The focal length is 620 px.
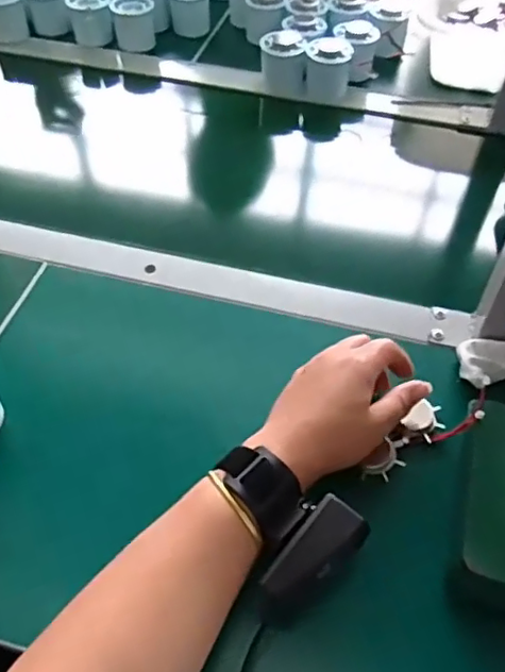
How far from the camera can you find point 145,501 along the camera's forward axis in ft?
1.93

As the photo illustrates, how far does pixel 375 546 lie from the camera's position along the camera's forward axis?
455 mm

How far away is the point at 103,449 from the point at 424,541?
0.30 metres

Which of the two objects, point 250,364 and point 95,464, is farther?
point 250,364

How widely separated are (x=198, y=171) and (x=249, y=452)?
3.831 ft

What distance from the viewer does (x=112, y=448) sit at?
584 millimetres

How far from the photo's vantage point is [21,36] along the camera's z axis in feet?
2.83

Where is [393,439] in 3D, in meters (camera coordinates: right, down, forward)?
(0.106, 0.077, 0.463)

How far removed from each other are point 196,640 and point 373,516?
0.17 meters

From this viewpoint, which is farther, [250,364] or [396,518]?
[250,364]

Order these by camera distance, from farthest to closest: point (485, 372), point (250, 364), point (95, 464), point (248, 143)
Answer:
1. point (248, 143)
2. point (250, 364)
3. point (95, 464)
4. point (485, 372)

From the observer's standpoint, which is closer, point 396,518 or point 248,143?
point 396,518

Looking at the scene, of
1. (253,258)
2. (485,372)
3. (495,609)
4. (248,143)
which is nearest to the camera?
(495,609)

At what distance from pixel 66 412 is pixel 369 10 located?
652 mm

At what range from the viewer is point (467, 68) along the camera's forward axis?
766 millimetres

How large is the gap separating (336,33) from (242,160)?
60.3cm

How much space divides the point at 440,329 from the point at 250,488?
9.80 inches

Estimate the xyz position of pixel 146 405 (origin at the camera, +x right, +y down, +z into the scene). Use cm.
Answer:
(-10.3, 6.8, 60.8)

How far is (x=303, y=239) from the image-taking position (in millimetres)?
1501

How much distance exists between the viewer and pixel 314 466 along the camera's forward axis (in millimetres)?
387

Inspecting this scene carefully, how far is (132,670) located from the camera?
330 mm

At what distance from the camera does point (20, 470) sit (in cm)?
51.8

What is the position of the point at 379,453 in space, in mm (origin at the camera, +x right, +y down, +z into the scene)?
(93, 86, 455)
